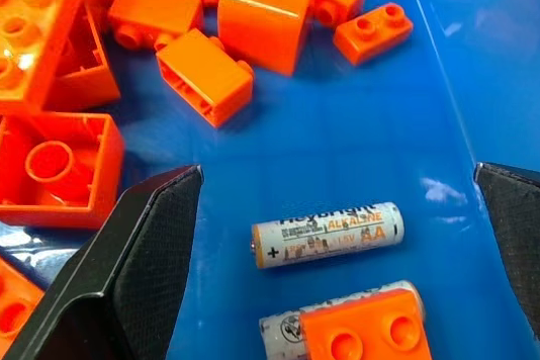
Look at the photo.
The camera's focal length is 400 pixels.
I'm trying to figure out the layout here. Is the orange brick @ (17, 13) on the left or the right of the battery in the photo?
left
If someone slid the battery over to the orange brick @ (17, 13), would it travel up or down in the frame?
up
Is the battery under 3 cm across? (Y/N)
Y.
